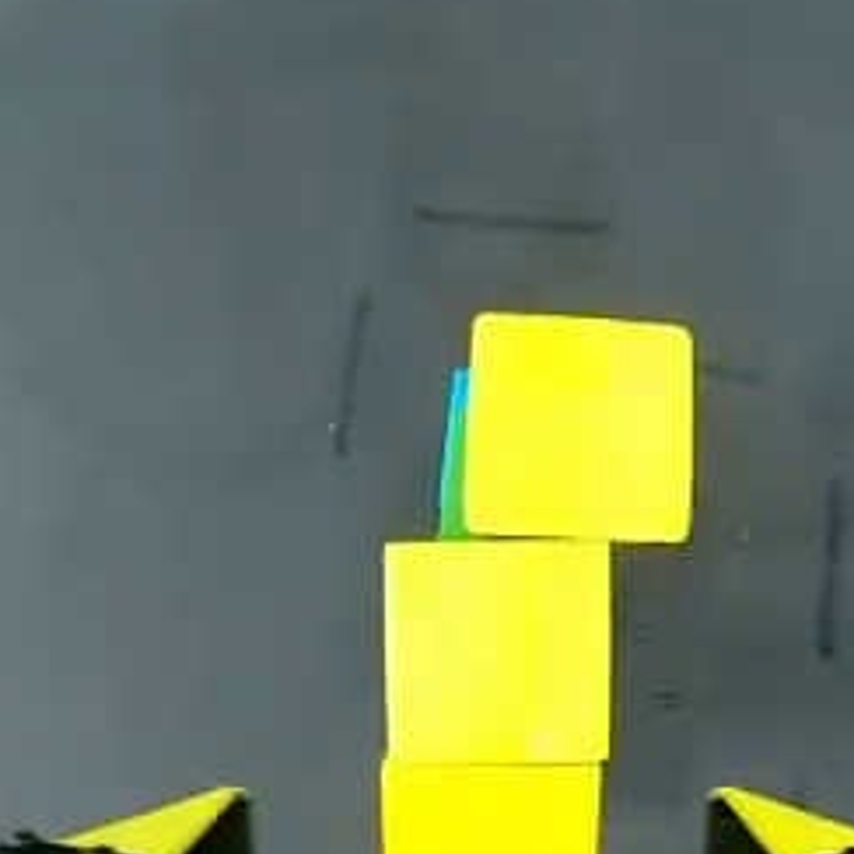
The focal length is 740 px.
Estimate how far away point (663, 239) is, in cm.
18.4
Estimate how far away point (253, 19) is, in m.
0.190
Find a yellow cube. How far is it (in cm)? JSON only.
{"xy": [579, 404], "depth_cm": 9.7}
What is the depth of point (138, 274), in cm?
19.0
